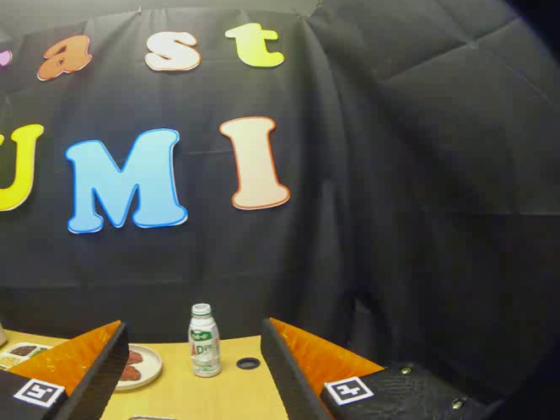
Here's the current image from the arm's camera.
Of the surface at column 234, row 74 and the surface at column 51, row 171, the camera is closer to the surface at column 51, row 171.
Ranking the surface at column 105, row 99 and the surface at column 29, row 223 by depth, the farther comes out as the surface at column 105, row 99.
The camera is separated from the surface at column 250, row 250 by 699 mm.
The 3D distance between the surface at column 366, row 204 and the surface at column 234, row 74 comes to 581 mm.
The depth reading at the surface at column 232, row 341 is 618 mm.
